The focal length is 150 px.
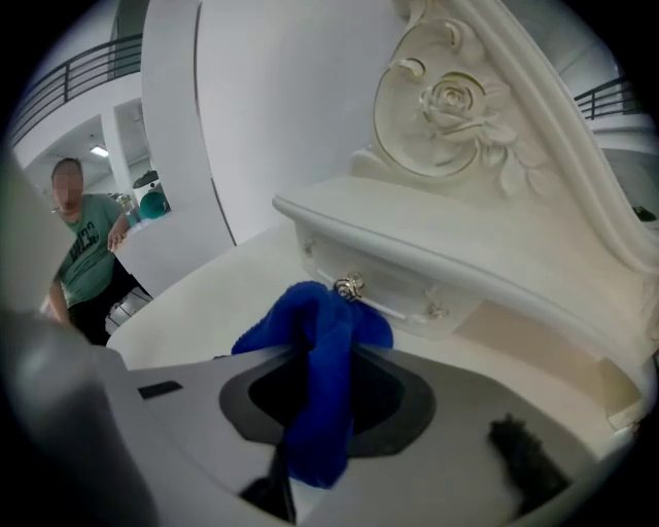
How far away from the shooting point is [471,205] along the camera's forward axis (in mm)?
126

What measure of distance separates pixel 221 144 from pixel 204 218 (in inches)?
16.90

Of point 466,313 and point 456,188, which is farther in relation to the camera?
point 456,188

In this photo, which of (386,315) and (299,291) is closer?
(299,291)

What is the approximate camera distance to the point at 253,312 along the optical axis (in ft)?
0.48

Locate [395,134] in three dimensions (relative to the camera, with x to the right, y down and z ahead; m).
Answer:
(0.068, -0.142, 0.131)

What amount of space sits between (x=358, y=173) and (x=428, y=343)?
0.695 ft

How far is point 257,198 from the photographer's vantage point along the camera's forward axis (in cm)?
43.6

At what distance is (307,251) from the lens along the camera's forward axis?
0.504 ft

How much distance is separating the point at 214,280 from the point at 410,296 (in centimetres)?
22.5

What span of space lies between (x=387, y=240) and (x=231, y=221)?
0.91 metres

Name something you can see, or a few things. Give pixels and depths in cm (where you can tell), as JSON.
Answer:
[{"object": "cloth", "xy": [314, 336]}, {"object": "tabletop", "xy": [206, 310], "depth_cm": 14.3}, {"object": "small metal drawer knob", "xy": [350, 288], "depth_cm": 10.9}]

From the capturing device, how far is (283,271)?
191 millimetres

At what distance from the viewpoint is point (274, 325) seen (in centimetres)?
9.4

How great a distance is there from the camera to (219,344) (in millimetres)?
117

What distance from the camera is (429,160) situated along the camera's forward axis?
0.419ft

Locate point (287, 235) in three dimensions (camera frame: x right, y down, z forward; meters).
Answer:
(-0.076, -0.052, 0.256)

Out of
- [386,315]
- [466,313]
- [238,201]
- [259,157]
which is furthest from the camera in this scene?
[238,201]
